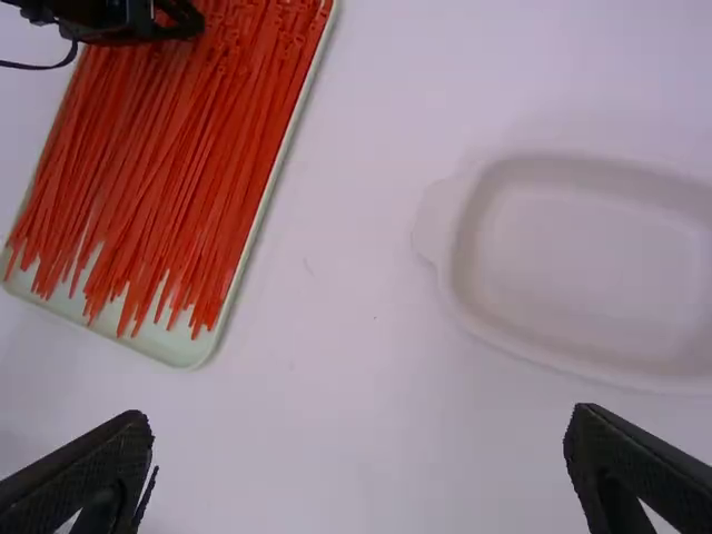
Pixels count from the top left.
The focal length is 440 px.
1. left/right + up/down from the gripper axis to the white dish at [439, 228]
56 millimetres right, then 33 millimetres down
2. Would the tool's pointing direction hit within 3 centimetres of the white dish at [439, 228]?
No
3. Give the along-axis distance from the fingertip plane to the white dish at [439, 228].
218 millimetres
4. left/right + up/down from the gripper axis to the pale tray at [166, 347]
172 millimetres left, then 157 millimetres down
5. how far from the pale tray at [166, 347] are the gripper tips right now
340 millimetres
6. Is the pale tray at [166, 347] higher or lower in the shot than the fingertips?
Higher
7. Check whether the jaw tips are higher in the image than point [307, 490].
Yes
